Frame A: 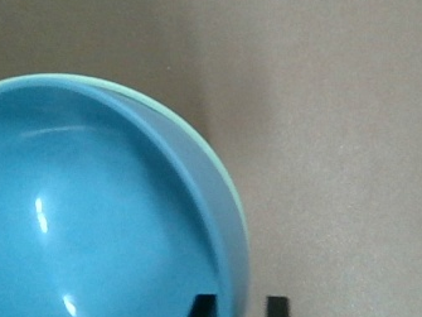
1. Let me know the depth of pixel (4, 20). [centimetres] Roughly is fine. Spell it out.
twenty-two centimetres
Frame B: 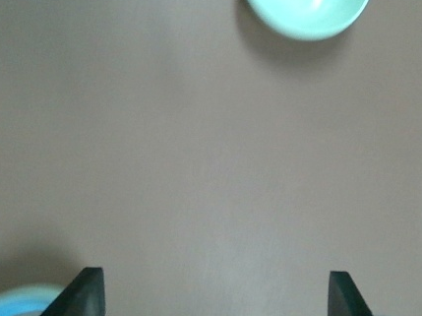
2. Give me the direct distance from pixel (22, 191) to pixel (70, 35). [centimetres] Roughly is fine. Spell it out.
sixteen centimetres
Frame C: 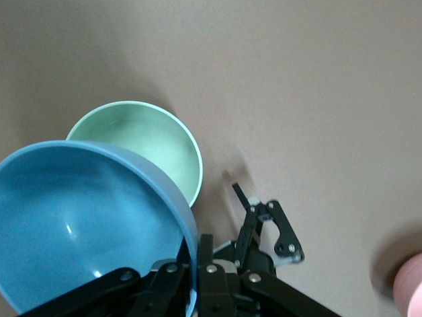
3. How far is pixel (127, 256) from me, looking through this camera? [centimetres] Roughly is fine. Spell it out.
eighteen centimetres
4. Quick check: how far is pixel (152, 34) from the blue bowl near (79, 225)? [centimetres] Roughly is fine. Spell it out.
twenty centimetres
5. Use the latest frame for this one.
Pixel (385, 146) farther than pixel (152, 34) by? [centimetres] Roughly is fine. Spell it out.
six centimetres
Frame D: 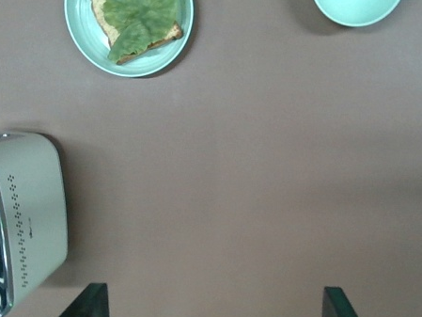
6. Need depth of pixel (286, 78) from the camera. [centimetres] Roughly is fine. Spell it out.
fifty-eight centimetres
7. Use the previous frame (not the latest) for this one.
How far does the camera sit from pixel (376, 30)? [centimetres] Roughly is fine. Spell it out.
thirty centimetres
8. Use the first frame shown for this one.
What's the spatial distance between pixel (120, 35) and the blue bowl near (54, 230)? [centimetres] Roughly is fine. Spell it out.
nine centimetres
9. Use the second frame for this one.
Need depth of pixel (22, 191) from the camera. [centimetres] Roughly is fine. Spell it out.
thirty-nine centimetres
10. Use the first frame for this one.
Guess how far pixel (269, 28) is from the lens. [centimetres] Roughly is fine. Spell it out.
twenty-two centimetres
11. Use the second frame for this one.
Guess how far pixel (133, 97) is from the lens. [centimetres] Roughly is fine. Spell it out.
thirty-nine centimetres
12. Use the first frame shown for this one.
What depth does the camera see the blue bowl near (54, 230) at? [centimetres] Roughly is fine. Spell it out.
twenty-two centimetres
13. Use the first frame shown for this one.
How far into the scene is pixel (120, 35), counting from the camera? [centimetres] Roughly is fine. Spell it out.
twenty-two centimetres
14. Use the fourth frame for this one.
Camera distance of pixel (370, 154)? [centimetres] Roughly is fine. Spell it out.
fifty-nine centimetres
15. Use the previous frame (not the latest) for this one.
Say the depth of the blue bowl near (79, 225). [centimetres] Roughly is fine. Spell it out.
eighteen centimetres
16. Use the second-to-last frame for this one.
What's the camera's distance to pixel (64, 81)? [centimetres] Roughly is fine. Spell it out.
twenty-seven centimetres
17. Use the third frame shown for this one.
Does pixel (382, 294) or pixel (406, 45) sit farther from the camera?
pixel (382, 294)
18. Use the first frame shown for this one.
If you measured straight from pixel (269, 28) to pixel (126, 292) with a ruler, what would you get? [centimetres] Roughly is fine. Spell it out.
thirteen centimetres
